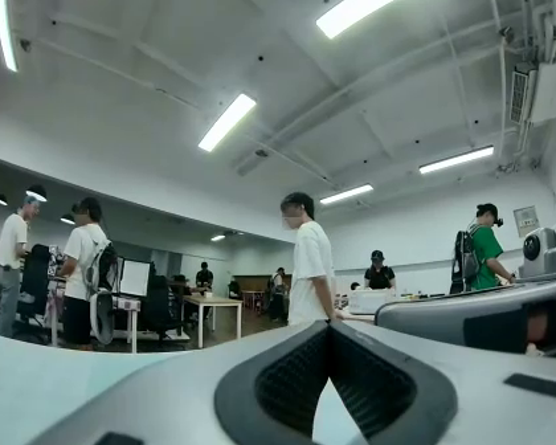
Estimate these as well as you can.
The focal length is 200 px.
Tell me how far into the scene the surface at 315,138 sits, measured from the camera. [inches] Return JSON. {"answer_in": 126.6}
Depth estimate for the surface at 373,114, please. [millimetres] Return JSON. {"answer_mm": 2499}
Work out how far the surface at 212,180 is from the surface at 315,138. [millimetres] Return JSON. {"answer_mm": 2122}
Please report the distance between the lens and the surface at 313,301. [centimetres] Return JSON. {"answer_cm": 103.4}
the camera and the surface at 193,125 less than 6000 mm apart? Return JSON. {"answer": true}
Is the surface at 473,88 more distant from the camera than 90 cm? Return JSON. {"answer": true}
